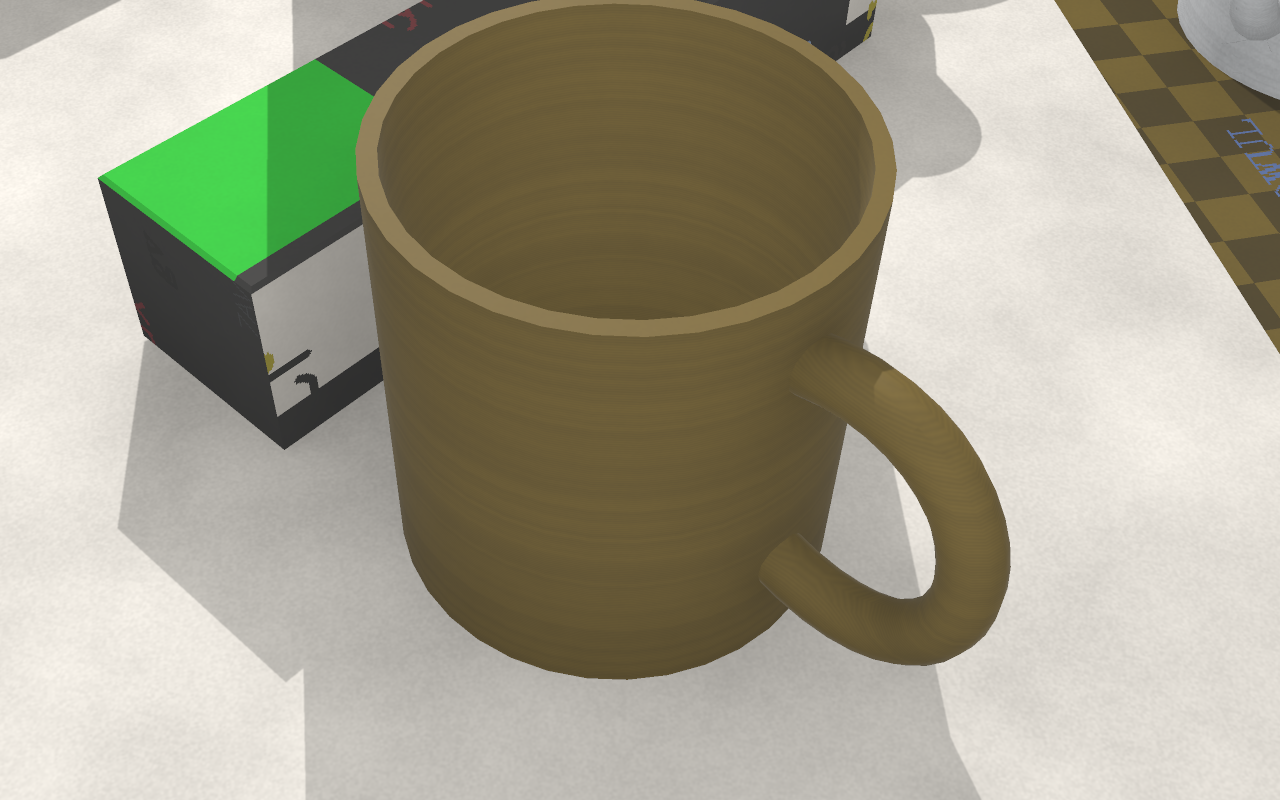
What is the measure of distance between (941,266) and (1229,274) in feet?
0.202

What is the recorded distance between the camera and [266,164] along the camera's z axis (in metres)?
0.272

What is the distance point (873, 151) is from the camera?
21.8 centimetres

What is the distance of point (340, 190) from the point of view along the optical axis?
0.881 feet

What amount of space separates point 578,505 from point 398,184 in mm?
57

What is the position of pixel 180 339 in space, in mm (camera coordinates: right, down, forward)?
(-86, -11, 286)

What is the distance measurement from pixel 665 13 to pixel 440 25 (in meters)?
0.076

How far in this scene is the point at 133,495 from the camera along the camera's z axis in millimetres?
274

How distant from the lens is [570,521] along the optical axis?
8.70 inches

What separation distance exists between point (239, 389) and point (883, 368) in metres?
0.131

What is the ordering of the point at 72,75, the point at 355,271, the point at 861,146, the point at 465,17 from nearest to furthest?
the point at 861,146 < the point at 355,271 < the point at 465,17 < the point at 72,75

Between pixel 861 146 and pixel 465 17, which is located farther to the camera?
pixel 465 17

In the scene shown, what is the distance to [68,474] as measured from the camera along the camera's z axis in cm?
27.6

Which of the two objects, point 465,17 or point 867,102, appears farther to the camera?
point 465,17

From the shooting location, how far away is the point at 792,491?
23.2 centimetres

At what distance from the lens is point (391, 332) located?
0.717 ft

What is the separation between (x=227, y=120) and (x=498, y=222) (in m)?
0.057

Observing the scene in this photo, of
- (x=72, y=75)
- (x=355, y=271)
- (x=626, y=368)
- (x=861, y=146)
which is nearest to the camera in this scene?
(x=626, y=368)

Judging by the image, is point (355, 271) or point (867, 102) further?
point (355, 271)

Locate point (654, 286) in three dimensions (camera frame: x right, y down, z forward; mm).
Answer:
(3, -21, 286)

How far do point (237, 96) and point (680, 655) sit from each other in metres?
0.181

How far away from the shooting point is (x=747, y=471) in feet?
0.719

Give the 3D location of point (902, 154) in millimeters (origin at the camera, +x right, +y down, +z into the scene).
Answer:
(59, -56, 346)
